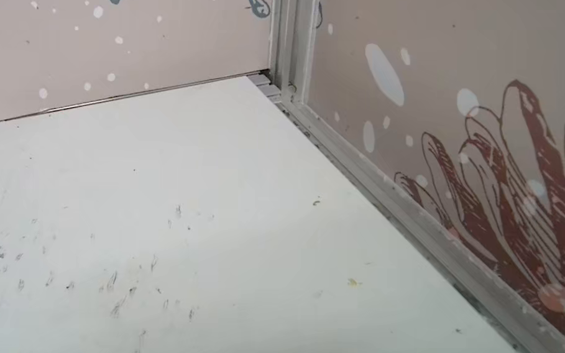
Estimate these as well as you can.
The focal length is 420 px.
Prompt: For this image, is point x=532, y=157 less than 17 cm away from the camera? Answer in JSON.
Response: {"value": false}

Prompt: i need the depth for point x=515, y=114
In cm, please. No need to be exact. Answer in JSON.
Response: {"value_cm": 32}

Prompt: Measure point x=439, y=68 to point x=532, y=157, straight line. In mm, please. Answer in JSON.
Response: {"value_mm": 89}

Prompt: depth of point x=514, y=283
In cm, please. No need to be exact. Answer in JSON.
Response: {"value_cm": 35}

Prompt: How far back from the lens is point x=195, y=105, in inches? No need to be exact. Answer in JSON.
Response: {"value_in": 17}

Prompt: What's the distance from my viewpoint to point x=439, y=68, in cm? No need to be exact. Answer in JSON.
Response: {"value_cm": 36}

